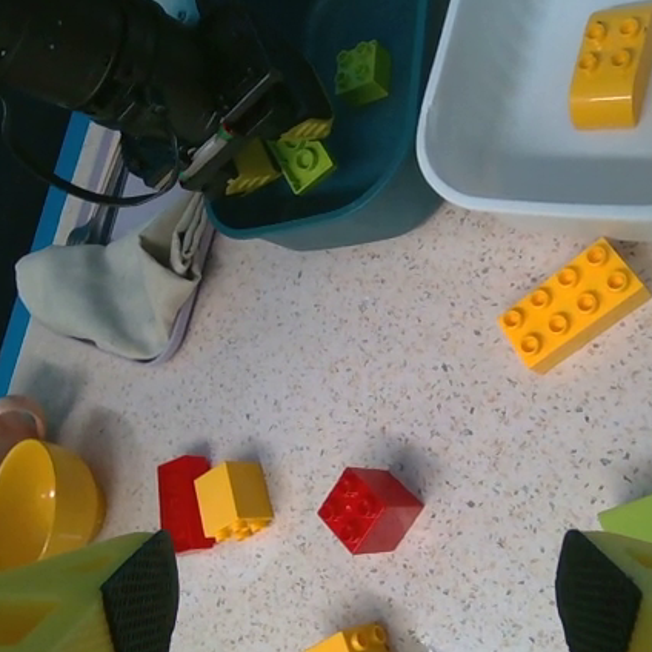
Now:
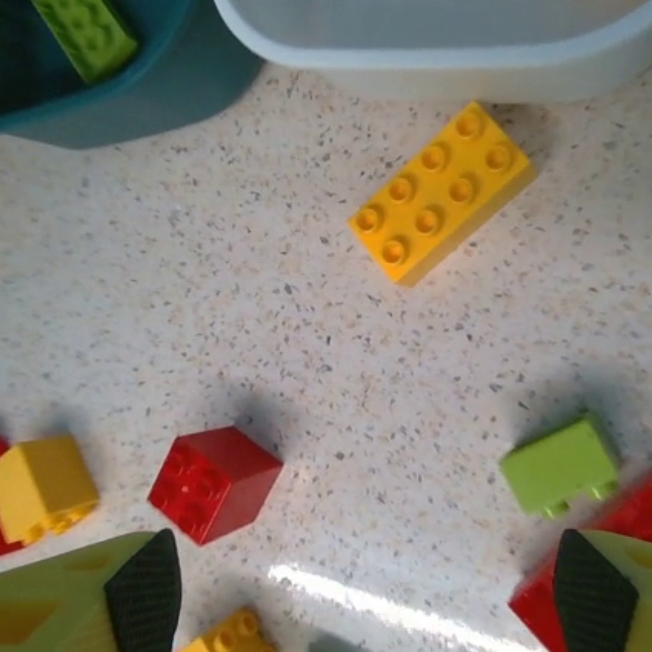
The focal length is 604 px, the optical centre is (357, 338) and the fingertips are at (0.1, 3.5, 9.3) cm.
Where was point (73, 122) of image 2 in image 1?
[305, 233]
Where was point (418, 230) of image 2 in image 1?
[550, 329]
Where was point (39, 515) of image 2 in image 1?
[231, 518]
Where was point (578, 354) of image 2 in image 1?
out of view
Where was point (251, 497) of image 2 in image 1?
[395, 529]
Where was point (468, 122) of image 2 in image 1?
[596, 253]
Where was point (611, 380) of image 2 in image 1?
out of view
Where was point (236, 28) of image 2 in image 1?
[430, 179]
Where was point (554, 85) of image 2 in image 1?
out of view
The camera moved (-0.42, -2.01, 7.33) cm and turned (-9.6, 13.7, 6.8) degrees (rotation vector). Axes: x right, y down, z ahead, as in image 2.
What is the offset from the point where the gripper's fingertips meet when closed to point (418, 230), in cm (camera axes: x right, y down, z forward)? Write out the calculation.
Match in image 1: (550, 329)
Lens distortion: small
Corrected for the turn = (550, 329) rotated by (9.6, -13.7, -6.8) degrees = (393, 215)
Parallax in x = 393 - 418 = -25 px
Pixels from centre = 393 - 357 = 36 px
Depth = (focal length * move right - pixels from centre * move ahead) / parallax = (604 * (-0.42) - 36 * 7.33) / (-25) = (-253.68 - 263.88) / (-25) = -517.56 / (-25) = 20.7 cm
Right of the camera = (x - centre x) * depth / focal length = (418 - 357) * 20.7 / 604 = 2.1 cm
Down from the camera = (y - centre y) * depth / focal length = (230 - 338) * 20.7 / 604 = -3.7 cm
From the fingertips = (right, down, depth) - fingertips = (2.1, -3.7, 20.7) - (0.1, 3.5, 9.3) = (2.0, -7.2, 11.4) cm
Between the fingers? no
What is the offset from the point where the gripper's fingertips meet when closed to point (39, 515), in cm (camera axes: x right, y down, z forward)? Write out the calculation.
Match in image 1: (231, 518)
Lens distortion: small
Corrected for the turn = (231, 518) rotated by (9.6, -13.7, -6.8) degrees = (95, 444)
Parallax in y = 444 - 515 = -71 px
Pixels from centre = 444 - 338 = 106 px
Depth = (focal length * move down - pixels from centre * move ahead) / parallax = (604 * (-2.01) - 106 * 7.33) / (-71) = (-1214.04 - 776.98) / (-71) = -1991.02 / (-71) = 28.0 cm
Right of the camera: about -14.9 cm
Down from the camera: about 8.3 cm
From the fingertips = (right, down, depth) - fingertips = (-14.9, 8.3, 28.0) - (0.1, 3.5, 9.3) = (-15.0, 4.8, 18.7) cm
Between the fingers? no
